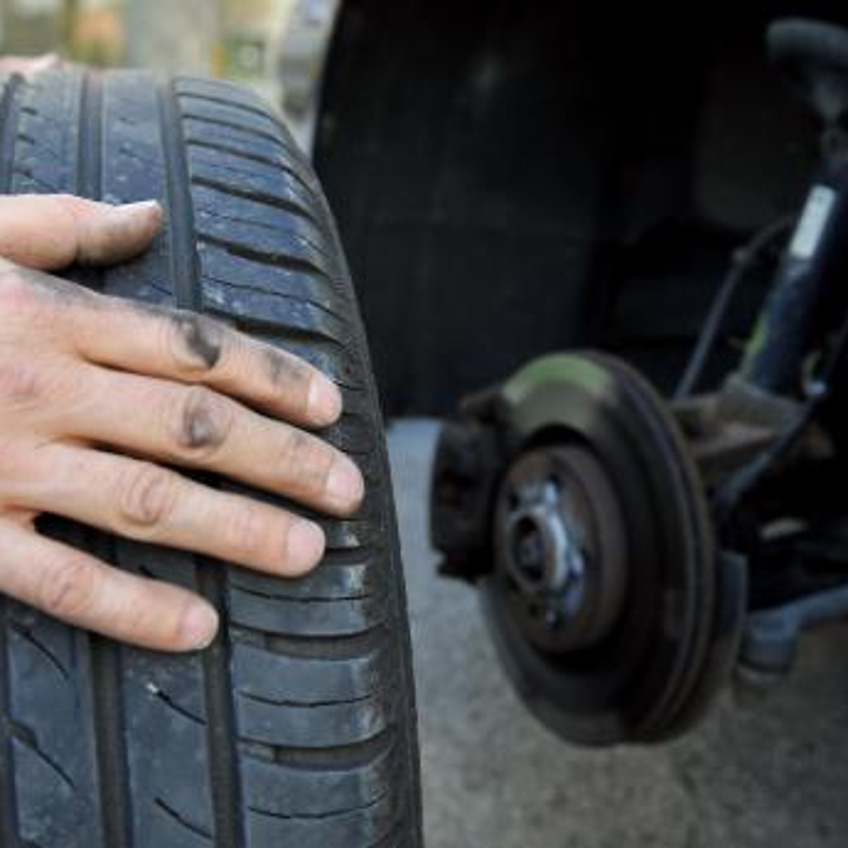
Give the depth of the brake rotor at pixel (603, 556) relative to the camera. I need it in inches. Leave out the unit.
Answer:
50.3
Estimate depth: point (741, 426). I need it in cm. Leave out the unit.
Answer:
131.6
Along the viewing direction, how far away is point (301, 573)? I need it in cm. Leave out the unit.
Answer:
82.1
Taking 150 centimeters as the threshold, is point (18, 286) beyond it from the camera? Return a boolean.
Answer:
False
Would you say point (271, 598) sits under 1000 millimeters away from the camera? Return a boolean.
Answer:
True
